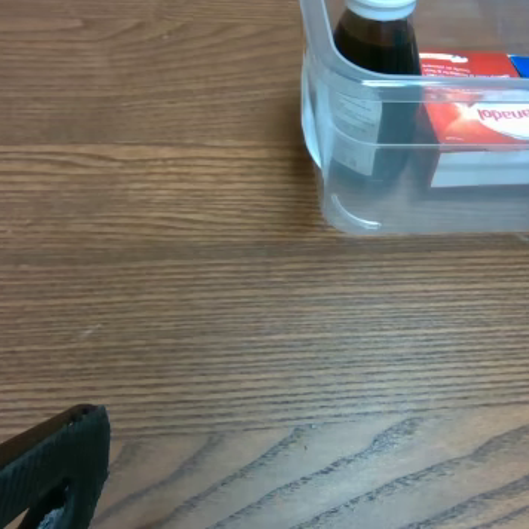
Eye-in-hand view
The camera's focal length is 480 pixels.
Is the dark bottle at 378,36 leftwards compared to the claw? Nope
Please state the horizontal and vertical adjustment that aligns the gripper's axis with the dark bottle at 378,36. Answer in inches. right: 0.7, then up: 2.7
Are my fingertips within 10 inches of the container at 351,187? Yep
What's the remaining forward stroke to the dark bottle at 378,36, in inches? 5.9
